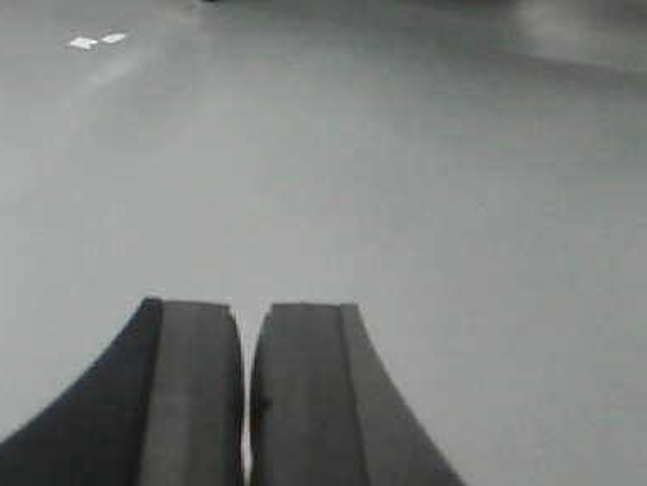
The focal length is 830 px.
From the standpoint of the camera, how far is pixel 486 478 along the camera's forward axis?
1.166 m

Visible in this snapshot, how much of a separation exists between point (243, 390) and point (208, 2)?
7.807ft

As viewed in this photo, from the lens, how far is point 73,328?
1330 millimetres

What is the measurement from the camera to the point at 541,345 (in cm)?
135.5

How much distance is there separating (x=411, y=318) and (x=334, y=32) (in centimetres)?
108.4

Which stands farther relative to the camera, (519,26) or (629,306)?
(519,26)

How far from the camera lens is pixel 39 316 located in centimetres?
134.6

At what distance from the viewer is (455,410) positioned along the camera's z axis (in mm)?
1246

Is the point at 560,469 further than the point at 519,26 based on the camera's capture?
No

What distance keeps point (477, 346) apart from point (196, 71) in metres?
1.048

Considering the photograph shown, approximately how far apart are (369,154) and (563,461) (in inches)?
30.40

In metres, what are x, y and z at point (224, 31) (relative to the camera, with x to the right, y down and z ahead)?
(-0.267, -0.576, 2.216)

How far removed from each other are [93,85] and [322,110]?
0.567m

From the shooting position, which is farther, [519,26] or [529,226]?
[519,26]

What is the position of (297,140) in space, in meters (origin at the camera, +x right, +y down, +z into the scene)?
(-0.056, -0.220, 1.790)

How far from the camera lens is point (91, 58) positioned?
206.6cm

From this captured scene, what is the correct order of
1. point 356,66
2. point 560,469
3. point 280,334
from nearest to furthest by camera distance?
1. point 280,334
2. point 560,469
3. point 356,66

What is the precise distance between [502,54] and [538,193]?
0.601m

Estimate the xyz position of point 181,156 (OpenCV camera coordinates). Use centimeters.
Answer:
(-30.1, -18.2, 173.2)

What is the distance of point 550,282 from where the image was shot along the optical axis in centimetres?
147.0

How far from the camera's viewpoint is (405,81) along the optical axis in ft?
6.600

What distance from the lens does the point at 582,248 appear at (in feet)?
5.065

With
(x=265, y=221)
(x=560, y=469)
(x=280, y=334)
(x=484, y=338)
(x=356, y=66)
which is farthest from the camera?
(x=356, y=66)
